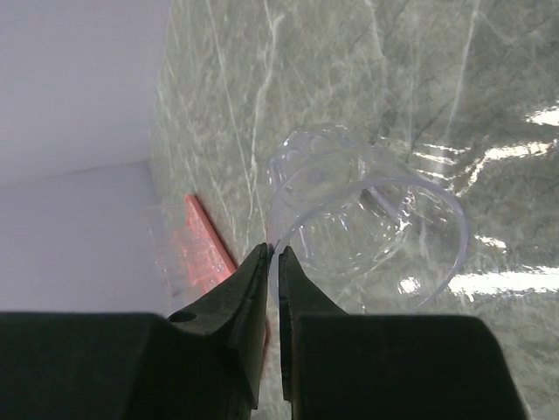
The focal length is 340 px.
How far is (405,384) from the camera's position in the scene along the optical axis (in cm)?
2.9

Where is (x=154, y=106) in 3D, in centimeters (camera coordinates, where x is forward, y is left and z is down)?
(74.3, 28.7, -22.1)

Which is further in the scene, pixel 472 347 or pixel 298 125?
pixel 298 125

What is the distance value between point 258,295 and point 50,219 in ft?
3.523

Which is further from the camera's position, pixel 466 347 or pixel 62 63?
pixel 62 63

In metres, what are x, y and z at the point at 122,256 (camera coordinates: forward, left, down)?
(1.005, 0.481, 0.143)

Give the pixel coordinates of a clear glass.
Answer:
[350,220]

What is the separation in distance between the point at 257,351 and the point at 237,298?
0.044ft

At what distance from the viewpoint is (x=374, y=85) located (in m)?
0.196

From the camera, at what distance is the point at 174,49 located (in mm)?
511

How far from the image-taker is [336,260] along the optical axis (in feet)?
0.859

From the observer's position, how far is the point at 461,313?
0.602 ft

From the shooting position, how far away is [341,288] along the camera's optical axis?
0.277 m

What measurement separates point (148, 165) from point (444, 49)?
41.81 inches

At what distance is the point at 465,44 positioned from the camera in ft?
0.480

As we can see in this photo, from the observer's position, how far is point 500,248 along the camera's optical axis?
0.511ft

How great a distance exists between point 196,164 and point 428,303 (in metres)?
0.445

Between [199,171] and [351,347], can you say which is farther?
[199,171]
